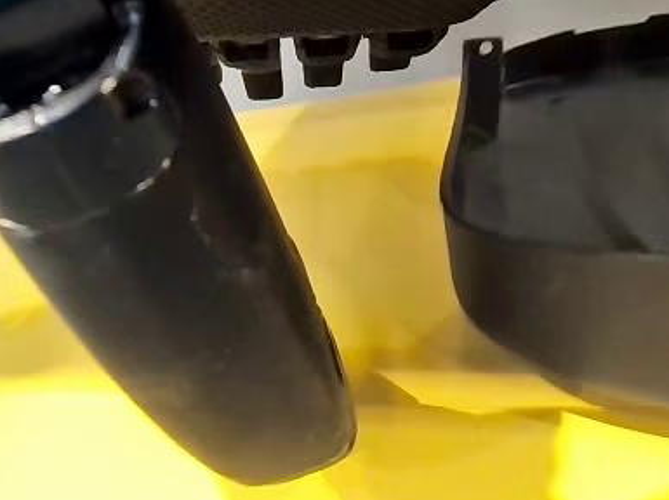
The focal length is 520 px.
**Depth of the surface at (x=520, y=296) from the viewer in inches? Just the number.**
5.3

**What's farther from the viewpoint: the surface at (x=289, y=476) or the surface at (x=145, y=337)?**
surface at (x=289, y=476)

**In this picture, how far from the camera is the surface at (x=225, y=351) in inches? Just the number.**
2.8

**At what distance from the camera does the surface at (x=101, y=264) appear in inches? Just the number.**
2.3

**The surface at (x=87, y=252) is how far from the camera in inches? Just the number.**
2.3

